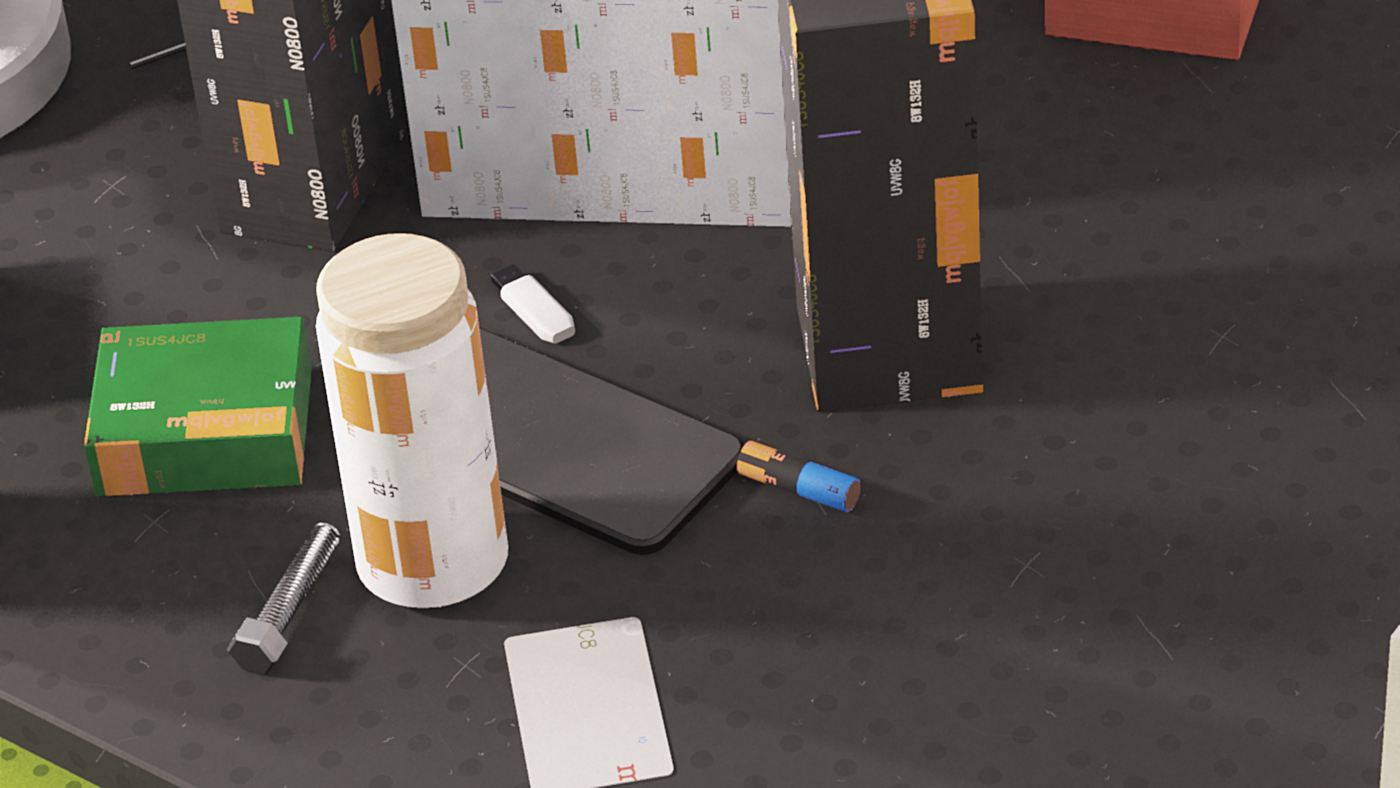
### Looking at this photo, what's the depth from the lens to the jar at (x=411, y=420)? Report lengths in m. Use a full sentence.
As far as I can tell, the jar at (x=411, y=420) is 1.53 m from the camera.

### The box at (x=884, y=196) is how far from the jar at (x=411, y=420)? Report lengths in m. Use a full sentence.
The 3D distance between the jar at (x=411, y=420) and the box at (x=884, y=196) comes to 0.21 m.

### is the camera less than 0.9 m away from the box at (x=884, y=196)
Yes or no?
No.

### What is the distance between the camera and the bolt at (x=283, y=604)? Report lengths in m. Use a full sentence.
Along the camera's viewing axis, the bolt at (x=283, y=604) is 1.59 m out.

